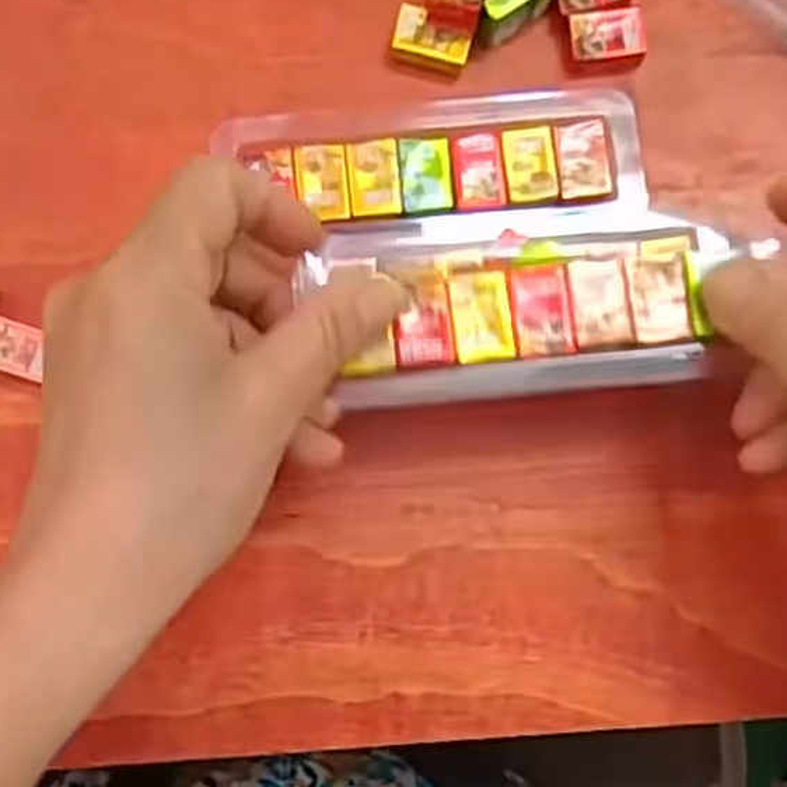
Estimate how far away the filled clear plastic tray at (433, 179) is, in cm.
32.2
